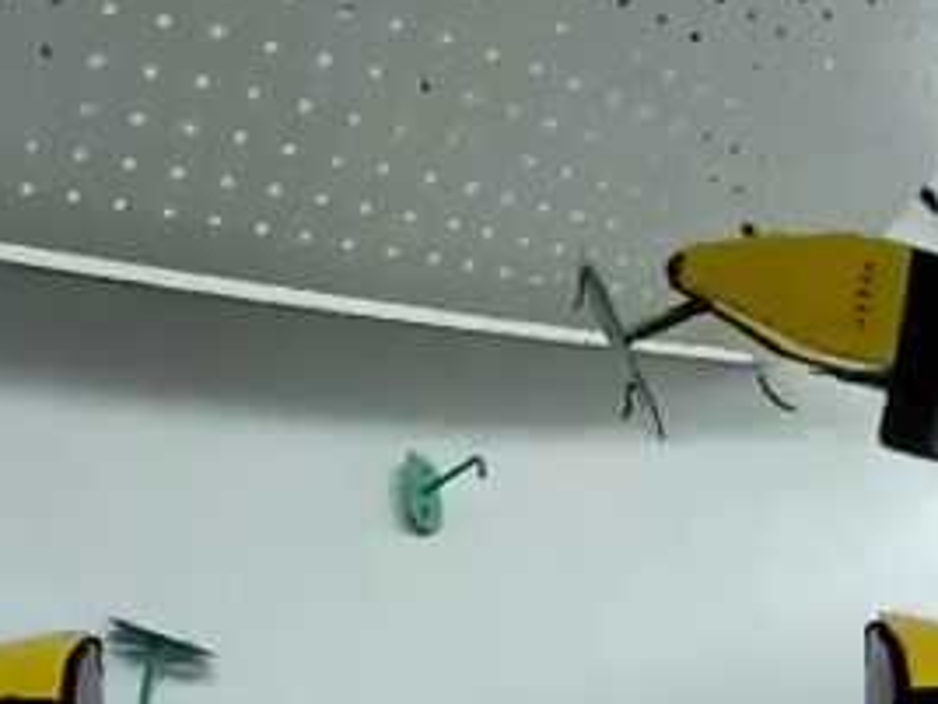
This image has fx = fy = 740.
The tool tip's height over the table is 7.3 inches.
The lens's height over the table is 11.5 inches.
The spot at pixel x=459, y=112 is 5.7 inches above the table.
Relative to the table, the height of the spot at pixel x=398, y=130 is 5.0 inches.
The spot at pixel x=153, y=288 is 0.0 inches above the table.
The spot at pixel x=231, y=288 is 0.0 inches above the table.
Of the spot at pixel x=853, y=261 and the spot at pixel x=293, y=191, the spot at pixel x=293, y=191 is lower.
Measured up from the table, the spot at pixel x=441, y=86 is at 6.2 inches.
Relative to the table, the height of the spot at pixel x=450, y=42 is 7.1 inches.
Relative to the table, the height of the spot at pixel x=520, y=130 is 5.7 inches.
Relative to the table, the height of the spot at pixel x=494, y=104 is 6.1 inches.
